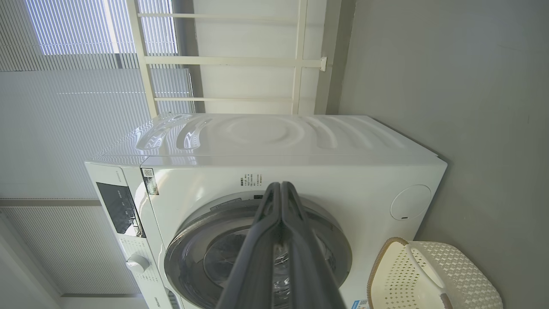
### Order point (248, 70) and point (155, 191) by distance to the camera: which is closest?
point (155, 191)

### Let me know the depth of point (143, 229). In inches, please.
approximately 17.1 inches

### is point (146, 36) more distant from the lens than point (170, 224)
yes

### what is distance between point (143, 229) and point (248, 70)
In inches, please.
approximately 32.2 inches

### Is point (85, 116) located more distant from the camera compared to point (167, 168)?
yes

